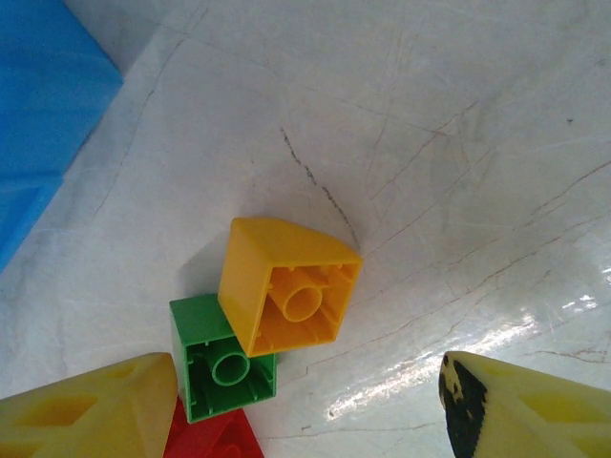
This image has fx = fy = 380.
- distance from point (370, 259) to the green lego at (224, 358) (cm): 5.8
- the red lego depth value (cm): 14.6
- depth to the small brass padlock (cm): No small brass padlock visible
